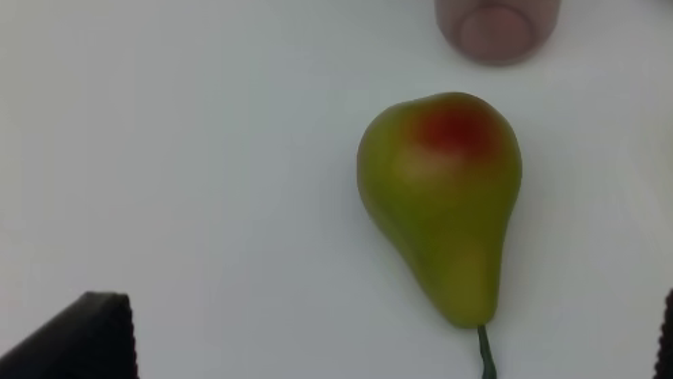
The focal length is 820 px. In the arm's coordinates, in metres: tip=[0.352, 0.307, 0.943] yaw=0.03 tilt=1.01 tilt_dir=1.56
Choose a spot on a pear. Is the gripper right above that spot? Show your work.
Pear: at (443, 193)
Where the gripper would land: below the image
Offset right in the image ≈ 0.036 m
Offset up in the image ≈ 0.117 m
Image right, in the arm's axes = (cos(yaw), sin(yaw)) = (cos(0.03), sin(0.03)) = (1.000, 0.030)
Image up, in the arm's axes = (-sin(yaw), cos(yaw)) = (-0.030, 1.000)
Move = offset right × image right + offset up × image up = 0.036 × (1.000, 0.030) + 0.117 × (-0.030, 1.000) = (0.032, 0.118) m
New position = tip + move = (0.352, 0.307) + (0.032, 0.118) = (0.384, 0.425) m
Length of the move = √(0.032² + 0.118²) = 0.122 m
Lined up (within 0.02 m)? 0.122 ≥ 0.02, so no
